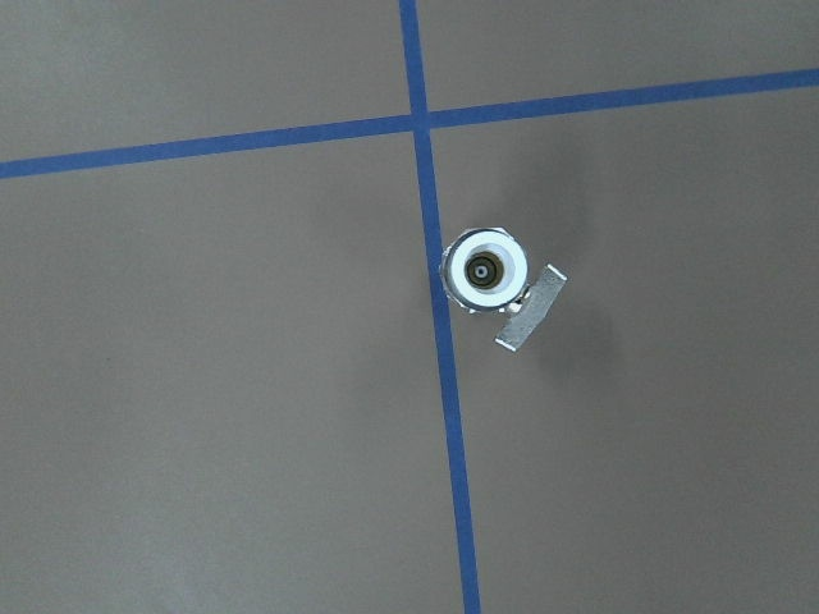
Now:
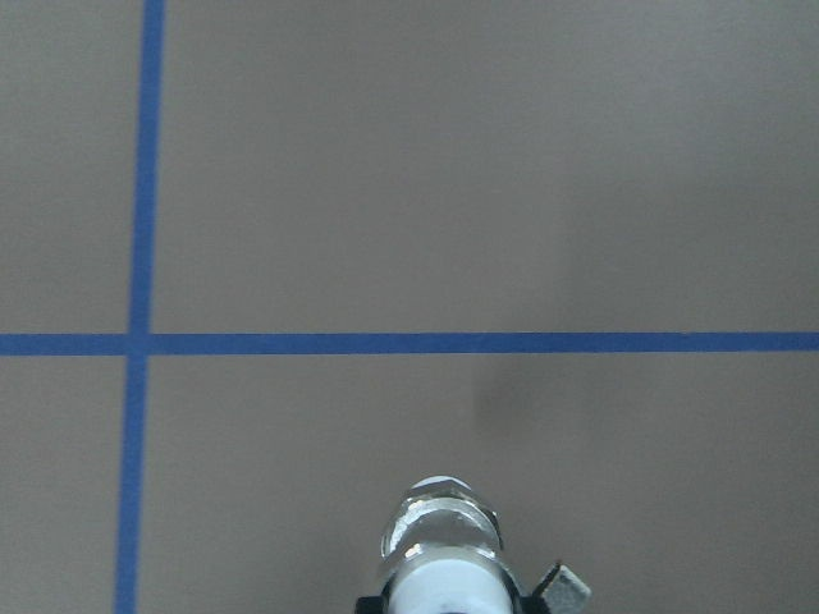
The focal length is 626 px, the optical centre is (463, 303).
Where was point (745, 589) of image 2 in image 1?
out of view
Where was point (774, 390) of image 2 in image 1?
out of view
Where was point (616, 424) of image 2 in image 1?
out of view
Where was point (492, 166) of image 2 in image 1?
out of view
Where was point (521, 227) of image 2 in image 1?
out of view
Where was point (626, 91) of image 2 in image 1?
out of view
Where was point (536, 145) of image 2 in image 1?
out of view
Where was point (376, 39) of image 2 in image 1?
out of view
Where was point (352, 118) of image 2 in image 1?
out of view
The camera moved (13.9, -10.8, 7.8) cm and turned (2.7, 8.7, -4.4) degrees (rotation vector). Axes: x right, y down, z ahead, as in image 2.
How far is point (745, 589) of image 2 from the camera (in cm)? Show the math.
In image 1: out of view, so can't triangulate
Estimated depth: about 33.5 cm
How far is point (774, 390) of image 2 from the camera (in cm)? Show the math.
In image 1: out of view, so can't triangulate
Estimated depth: about 34.2 cm
